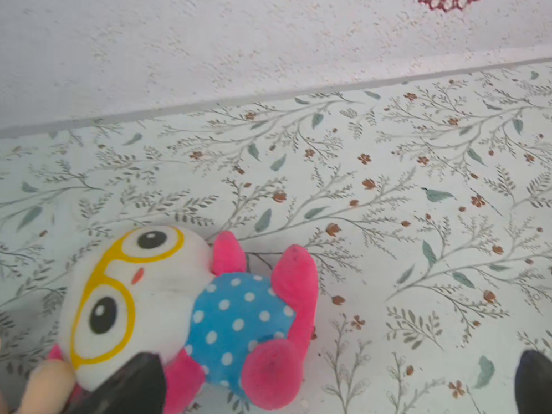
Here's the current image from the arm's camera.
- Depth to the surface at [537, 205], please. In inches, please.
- It's 14 in away.
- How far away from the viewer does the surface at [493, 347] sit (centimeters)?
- Its depth is about 30 cm.
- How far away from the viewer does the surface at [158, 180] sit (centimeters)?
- 47 cm or so.
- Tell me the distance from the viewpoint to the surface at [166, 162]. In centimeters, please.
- The camera is 49 cm from the surface at [166, 162].
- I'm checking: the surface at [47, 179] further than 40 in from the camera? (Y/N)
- N
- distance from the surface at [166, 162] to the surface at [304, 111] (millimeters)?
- It's about 185 mm.
